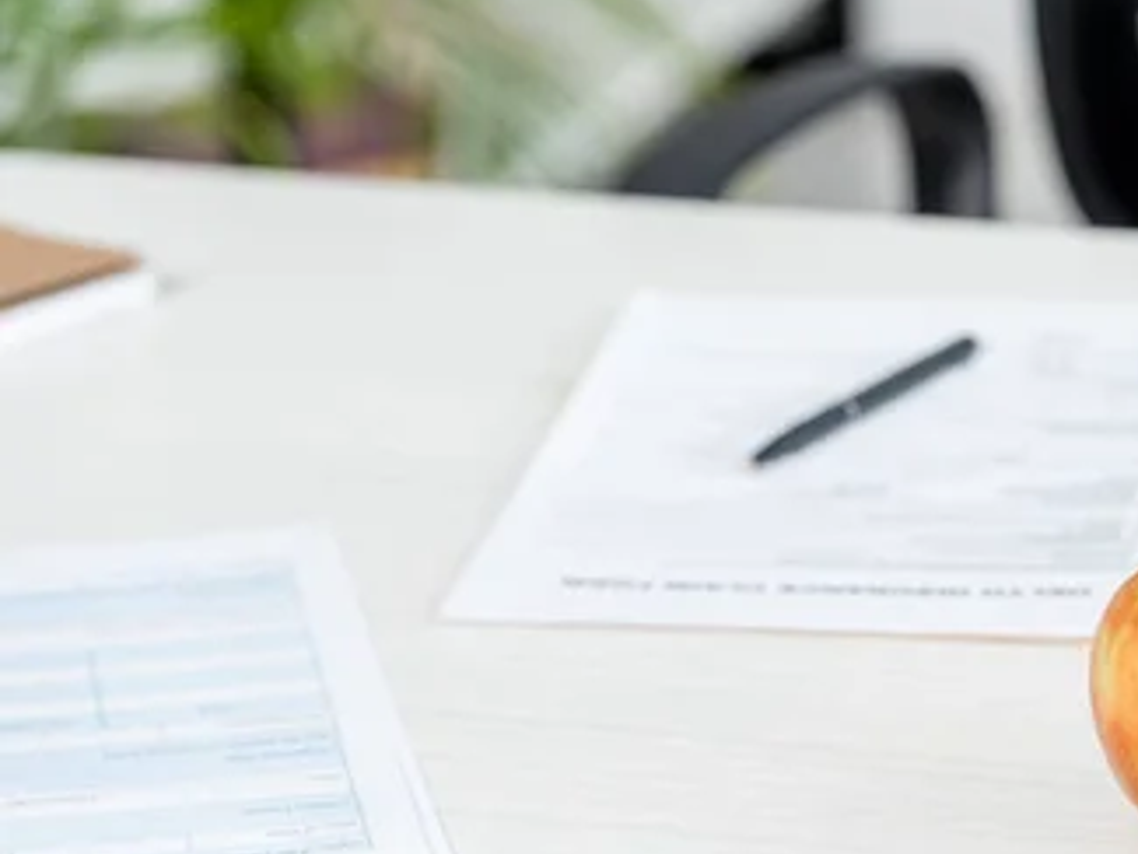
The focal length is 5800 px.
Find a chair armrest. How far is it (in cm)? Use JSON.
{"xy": [810, 99], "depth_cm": 213.1}
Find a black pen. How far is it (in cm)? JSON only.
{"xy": [866, 400], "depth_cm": 177.3}
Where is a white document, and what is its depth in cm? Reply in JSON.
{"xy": [894, 477], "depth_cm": 172.6}
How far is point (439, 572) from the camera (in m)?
1.675
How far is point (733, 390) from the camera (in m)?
1.803
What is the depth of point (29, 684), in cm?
161.6
